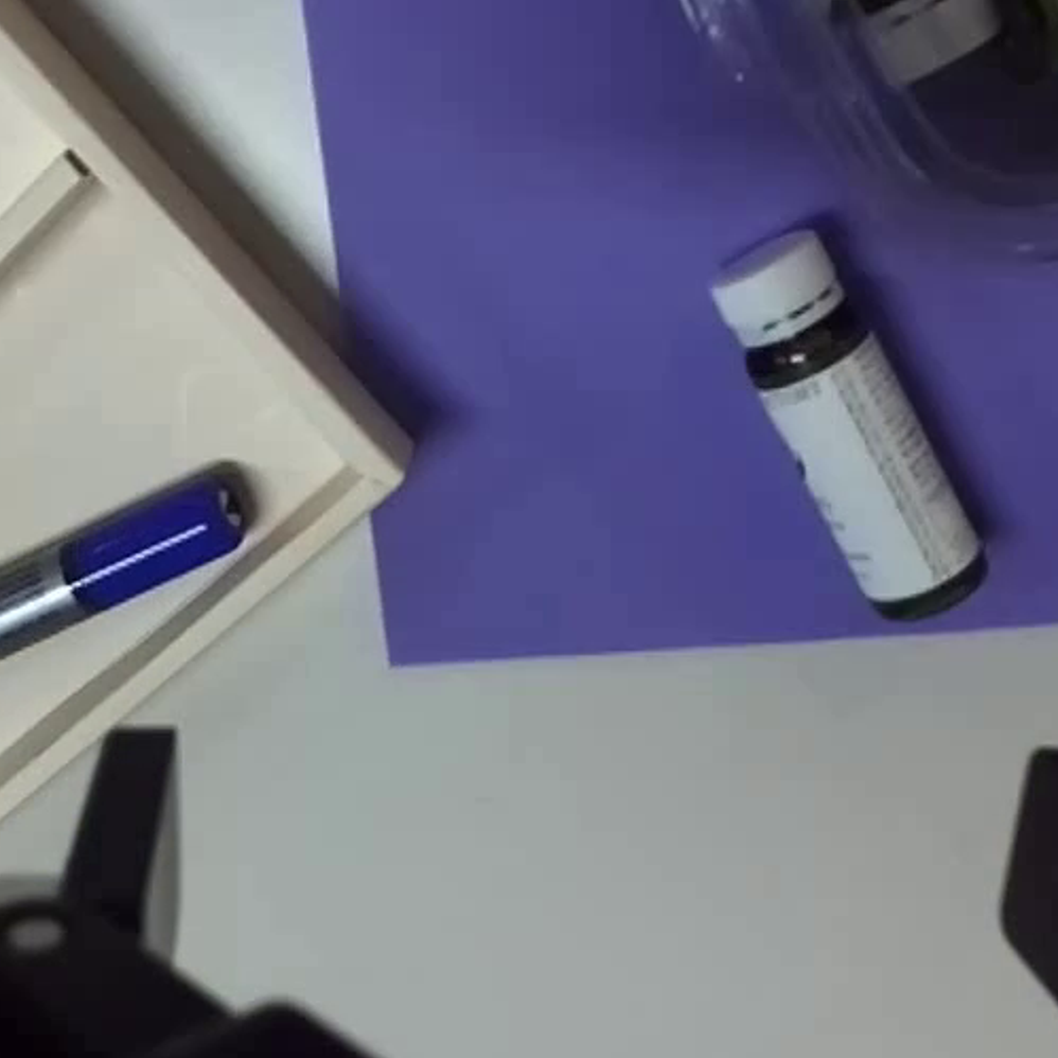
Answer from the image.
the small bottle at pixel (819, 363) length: 82 mm.
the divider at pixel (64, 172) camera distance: 300 mm.
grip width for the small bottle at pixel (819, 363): 23 mm.
